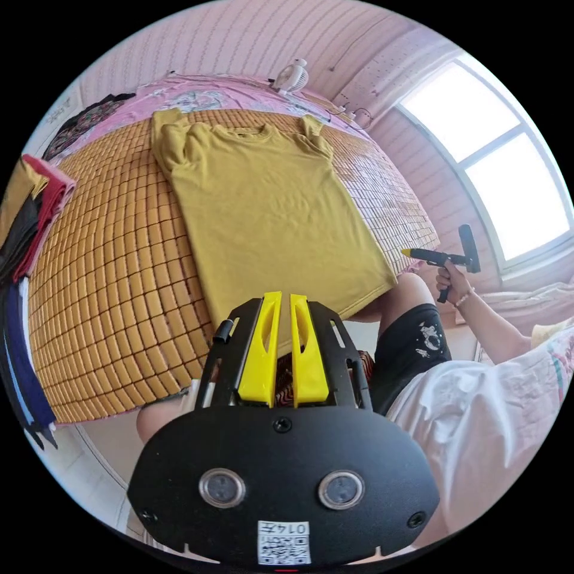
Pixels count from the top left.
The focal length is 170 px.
Between point 296,211 and point 336,200, the nearer to the camera turns out to be point 296,211.
Point 281,276 appears at a camera distance of 13.7 in.
Looking at point 327,216 and point 157,228, the camera sits closer to point 157,228.
